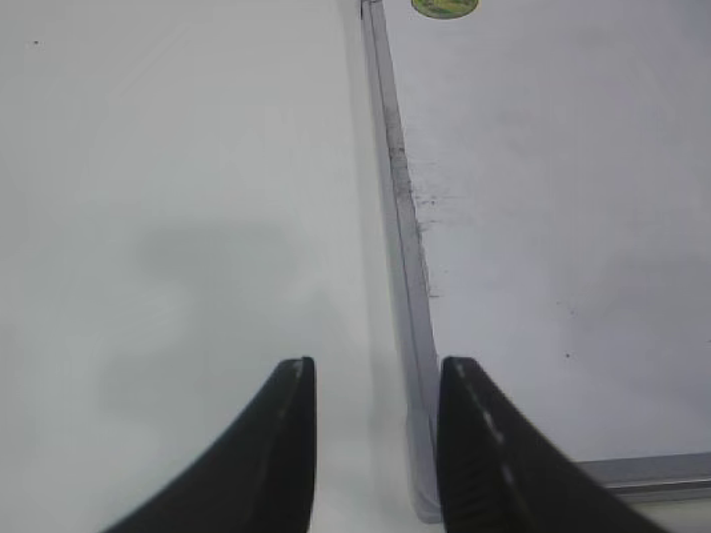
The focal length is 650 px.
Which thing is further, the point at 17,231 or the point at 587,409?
the point at 17,231

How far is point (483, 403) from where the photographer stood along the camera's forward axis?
0.099m

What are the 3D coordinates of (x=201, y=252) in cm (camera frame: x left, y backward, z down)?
(9.1, -38.9, -0.8)

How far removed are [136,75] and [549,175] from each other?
31.0cm

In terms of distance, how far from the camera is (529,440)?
9.0 cm

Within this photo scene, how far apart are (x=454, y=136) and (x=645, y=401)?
0.202 metres

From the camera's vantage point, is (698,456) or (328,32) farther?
(328,32)

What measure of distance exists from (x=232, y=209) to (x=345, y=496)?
189 mm

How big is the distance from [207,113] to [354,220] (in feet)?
0.482

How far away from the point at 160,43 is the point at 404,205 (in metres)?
0.258

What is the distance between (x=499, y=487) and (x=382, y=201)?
33.4 centimetres

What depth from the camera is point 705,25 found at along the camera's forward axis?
48.8 cm

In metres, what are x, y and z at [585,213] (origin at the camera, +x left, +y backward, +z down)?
(-0.136, -0.386, -0.031)

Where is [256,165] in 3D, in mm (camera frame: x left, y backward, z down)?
(66, -430, -66)

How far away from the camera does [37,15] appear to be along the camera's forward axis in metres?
0.542

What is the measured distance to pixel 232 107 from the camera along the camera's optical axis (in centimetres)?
46.5

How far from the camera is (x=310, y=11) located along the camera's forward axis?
533 millimetres

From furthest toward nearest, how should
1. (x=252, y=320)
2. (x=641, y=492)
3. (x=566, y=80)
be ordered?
1. (x=566, y=80)
2. (x=252, y=320)
3. (x=641, y=492)

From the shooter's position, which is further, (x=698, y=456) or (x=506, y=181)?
(x=506, y=181)

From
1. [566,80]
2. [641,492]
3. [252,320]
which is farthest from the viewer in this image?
[566,80]

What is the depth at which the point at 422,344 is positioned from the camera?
1.115 ft

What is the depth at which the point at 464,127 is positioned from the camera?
43.5 centimetres

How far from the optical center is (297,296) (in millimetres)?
367
